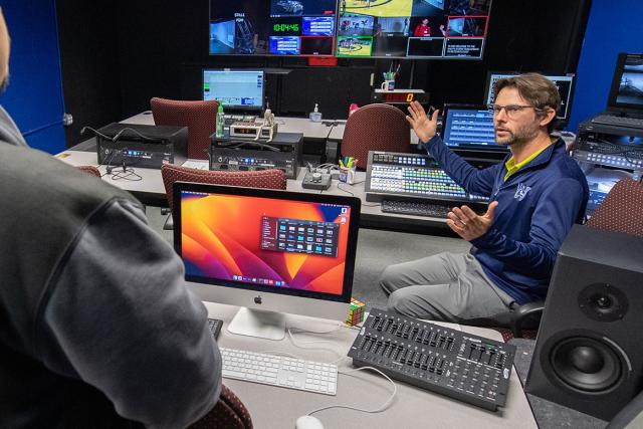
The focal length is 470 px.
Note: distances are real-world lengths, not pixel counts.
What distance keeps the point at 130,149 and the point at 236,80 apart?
1.66 m

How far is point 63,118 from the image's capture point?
5133 mm

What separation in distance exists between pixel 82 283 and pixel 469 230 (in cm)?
132

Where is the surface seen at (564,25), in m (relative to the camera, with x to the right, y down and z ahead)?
(2.48, -1.93, 4.84)

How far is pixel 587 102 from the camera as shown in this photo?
14.4 ft

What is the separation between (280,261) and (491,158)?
1.99 metres

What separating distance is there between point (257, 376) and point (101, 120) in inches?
224

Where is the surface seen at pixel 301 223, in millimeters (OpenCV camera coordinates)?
(-52, 24, 1252)

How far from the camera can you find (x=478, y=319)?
1.79 m

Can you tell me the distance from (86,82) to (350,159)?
4.33 metres

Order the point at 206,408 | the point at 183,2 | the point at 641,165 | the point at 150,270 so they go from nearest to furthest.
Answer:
the point at 150,270, the point at 206,408, the point at 641,165, the point at 183,2

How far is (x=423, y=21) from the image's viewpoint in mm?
4754

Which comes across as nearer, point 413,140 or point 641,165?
point 641,165

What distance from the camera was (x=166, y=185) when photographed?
6.70 ft

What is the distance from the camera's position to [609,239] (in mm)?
1118

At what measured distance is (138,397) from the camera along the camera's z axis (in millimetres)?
584

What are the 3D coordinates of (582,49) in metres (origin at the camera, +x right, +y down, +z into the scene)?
(2.47, -1.56, 4.49)

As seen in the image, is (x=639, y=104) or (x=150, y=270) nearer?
(x=150, y=270)

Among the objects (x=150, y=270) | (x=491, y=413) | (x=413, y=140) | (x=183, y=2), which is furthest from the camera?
(x=183, y=2)

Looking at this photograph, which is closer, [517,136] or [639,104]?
[517,136]

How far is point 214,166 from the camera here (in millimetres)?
2564

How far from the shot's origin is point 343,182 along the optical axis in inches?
103

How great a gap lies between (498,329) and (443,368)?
747 mm
